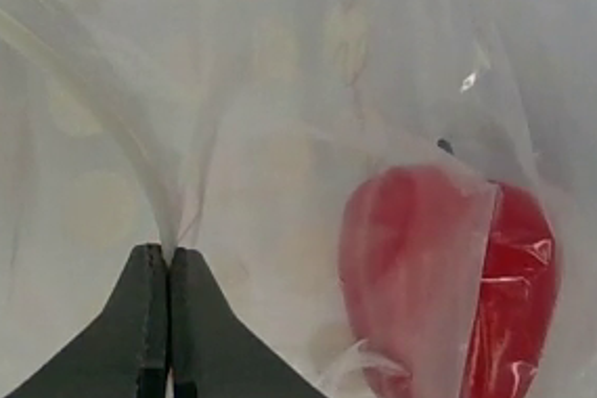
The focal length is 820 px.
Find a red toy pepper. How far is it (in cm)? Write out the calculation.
Position in the image: (386, 298)
Edge pixels: (344, 286), (558, 286)
Size in pixels = 558 - 344 = 214 px
True size ~ 8.1 cm
Depth = focal length * true size / size in pixels = 820 * 8.1 / 214 = 31.0 cm
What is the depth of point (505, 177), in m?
0.35
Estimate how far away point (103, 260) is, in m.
0.43
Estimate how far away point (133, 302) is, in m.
0.11
